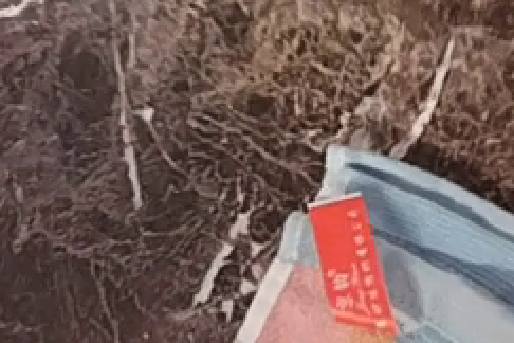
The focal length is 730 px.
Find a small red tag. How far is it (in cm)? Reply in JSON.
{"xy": [350, 263], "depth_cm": 18.9}
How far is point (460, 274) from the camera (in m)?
0.184
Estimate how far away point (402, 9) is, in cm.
23.9
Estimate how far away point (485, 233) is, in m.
0.184
